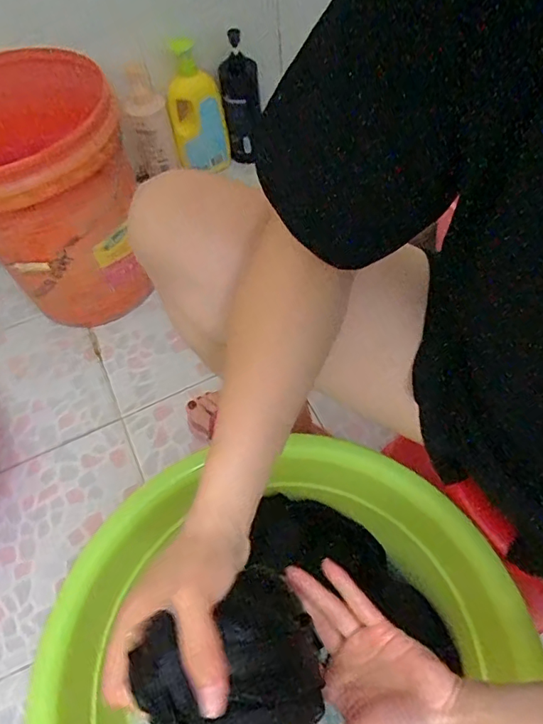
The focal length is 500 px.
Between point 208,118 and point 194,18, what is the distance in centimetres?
18.5

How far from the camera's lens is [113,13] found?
2.524ft

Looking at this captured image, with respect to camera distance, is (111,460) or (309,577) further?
(111,460)

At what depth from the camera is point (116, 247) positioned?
0.847m

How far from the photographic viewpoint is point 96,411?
87.0 cm

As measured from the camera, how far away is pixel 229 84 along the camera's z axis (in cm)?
105.7

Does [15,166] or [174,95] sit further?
[174,95]

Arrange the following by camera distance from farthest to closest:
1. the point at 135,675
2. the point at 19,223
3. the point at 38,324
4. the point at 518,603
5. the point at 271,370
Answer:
the point at 38,324 → the point at 19,223 → the point at 518,603 → the point at 271,370 → the point at 135,675

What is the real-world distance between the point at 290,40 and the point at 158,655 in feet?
3.907

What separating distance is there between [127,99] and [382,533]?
0.867 metres

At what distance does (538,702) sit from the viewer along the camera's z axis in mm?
326

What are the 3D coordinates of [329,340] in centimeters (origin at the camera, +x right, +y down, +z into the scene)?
(4.6, -1.7, 39.9)

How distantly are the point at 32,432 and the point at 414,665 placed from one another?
0.701m

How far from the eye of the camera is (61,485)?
80.0cm

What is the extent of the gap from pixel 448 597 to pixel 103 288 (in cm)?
71.3

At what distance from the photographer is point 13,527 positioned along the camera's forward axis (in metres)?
0.769

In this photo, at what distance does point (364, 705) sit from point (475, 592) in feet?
0.709

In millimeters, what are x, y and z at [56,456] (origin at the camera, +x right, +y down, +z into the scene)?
(-352, 155, 822)

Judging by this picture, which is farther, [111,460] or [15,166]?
[111,460]

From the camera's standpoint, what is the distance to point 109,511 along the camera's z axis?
76.8 cm

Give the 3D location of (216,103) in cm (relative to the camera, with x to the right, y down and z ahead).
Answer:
(-11.7, -55.1, 107.1)

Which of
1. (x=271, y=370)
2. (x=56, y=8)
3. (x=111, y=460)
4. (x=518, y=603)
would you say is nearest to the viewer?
(x=271, y=370)

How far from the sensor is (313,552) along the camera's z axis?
0.636m
